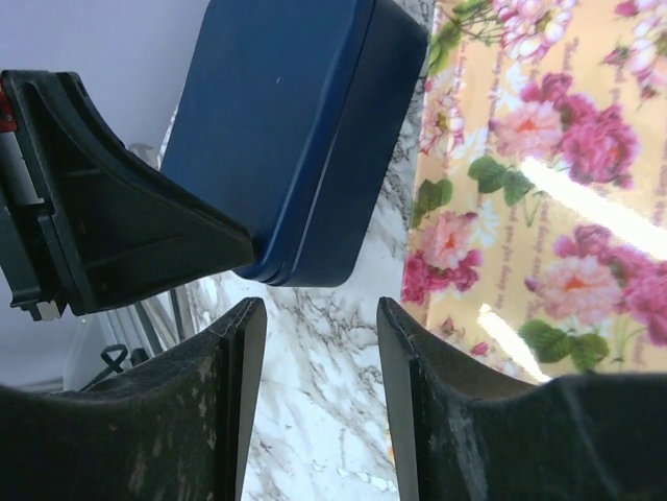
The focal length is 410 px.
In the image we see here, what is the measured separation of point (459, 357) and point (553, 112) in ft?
0.529

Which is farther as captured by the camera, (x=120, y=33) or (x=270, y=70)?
(x=120, y=33)

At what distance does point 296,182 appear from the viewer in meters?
0.223

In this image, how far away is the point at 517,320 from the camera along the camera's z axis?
0.199 metres

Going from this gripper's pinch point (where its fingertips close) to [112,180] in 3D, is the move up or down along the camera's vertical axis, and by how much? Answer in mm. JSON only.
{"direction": "up", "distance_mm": 51}

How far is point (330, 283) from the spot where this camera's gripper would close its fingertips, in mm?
123

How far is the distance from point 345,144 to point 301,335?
0.148 metres

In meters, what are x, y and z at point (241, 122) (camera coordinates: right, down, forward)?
(-0.063, -0.086, 0.270)

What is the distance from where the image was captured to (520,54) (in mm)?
210

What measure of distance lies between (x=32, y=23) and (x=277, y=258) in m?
0.404

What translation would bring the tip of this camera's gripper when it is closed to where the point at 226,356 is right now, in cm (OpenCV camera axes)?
(-2.0, 0.5, -5.2)

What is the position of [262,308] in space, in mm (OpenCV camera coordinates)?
(-25, 19, 139)

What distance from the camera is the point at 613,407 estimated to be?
1.25 inches

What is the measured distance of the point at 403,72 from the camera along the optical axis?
0.241 meters

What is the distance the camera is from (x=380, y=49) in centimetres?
22.3

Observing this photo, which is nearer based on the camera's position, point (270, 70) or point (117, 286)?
point (117, 286)

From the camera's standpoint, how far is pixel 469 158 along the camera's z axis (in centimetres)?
22.5

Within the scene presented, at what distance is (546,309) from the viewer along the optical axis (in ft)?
0.625

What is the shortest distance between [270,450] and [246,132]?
0.791 feet

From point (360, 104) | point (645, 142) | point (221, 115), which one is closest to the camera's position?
point (645, 142)

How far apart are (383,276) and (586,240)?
11.7 centimetres

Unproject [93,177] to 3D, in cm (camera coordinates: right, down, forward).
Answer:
(-10.2, -3.1, 16.9)

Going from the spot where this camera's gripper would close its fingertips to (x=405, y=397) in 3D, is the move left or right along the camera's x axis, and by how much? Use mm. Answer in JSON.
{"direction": "right", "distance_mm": 21}

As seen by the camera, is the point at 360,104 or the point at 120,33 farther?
the point at 120,33

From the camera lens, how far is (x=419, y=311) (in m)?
0.234

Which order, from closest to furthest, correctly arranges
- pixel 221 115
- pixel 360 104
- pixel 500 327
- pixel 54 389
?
1. pixel 500 327
2. pixel 360 104
3. pixel 221 115
4. pixel 54 389
